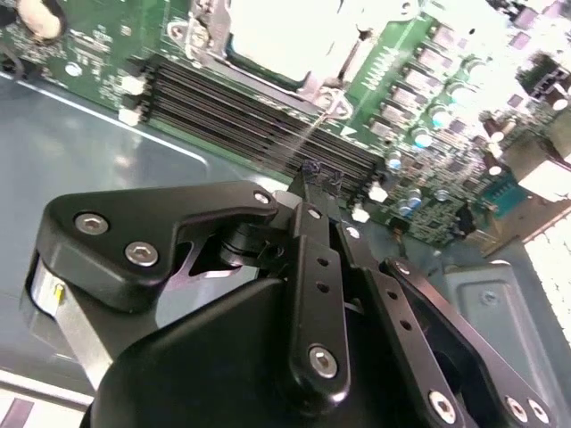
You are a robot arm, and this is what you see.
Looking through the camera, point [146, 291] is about 68mm away.
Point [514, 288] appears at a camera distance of 181mm.
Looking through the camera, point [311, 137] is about 206mm away.
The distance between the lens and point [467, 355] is 90mm.
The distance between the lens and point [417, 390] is 65mm.
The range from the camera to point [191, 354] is 61mm.
